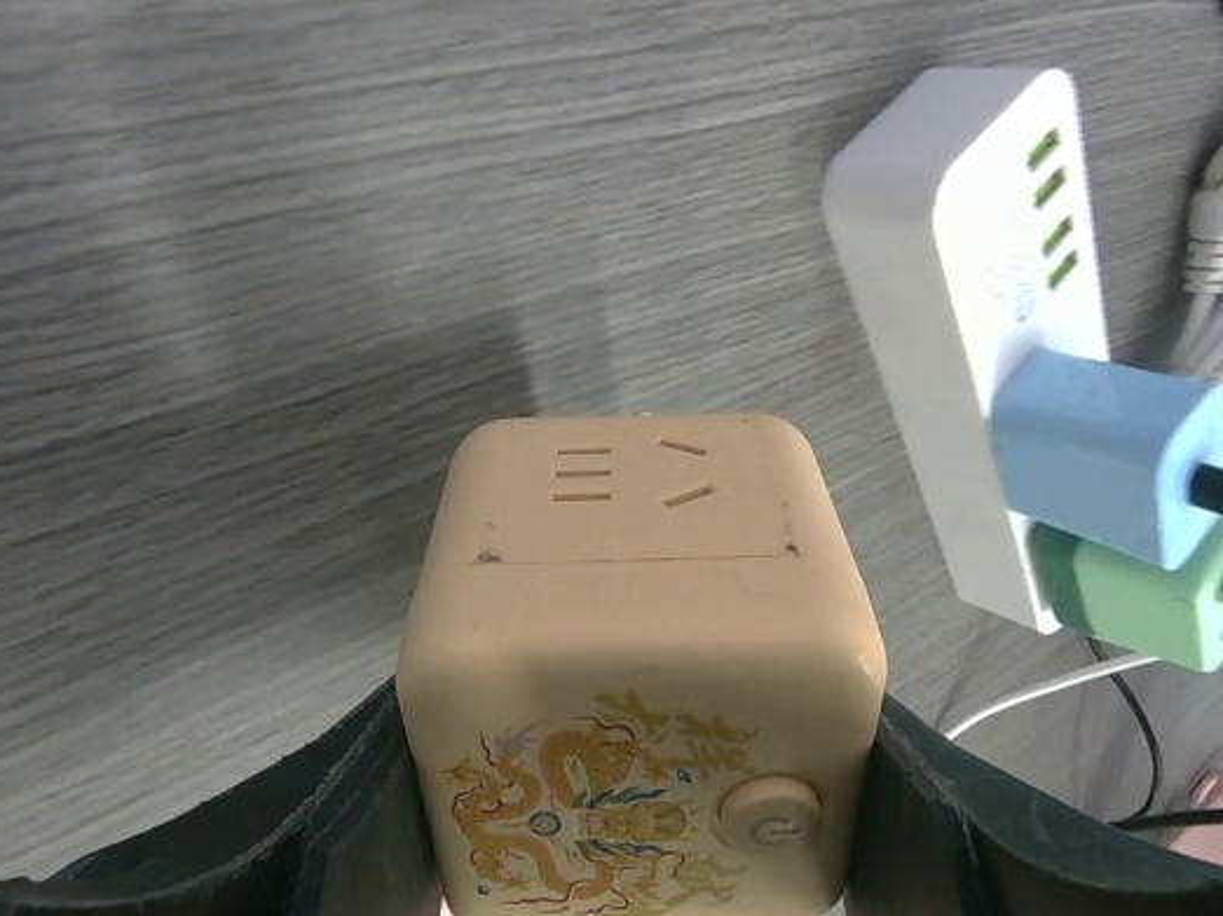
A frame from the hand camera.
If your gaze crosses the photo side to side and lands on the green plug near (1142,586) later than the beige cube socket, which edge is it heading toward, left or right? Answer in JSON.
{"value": "right"}
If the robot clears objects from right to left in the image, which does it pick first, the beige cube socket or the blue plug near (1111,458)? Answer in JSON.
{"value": "the blue plug"}
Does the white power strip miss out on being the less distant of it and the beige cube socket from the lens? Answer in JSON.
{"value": "yes"}
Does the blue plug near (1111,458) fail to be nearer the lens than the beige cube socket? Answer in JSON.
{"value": "yes"}
